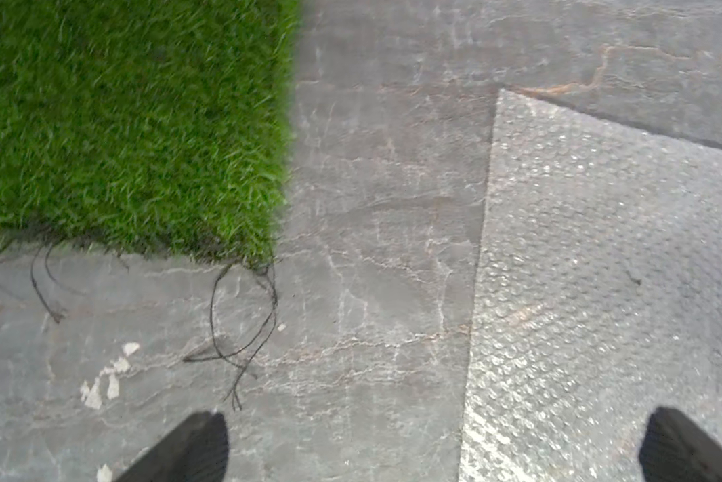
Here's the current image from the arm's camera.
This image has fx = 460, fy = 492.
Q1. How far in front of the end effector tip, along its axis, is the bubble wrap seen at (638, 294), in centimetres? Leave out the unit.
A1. 22.4

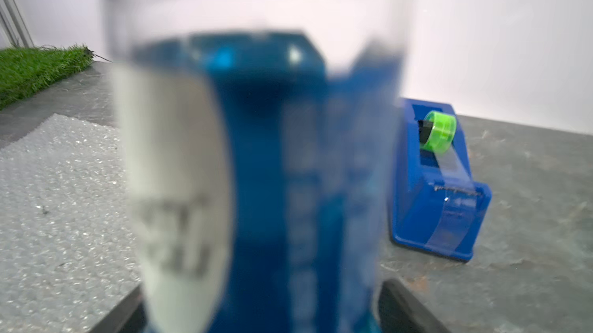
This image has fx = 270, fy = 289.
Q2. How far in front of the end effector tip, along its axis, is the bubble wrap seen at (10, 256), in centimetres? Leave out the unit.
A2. 9.4

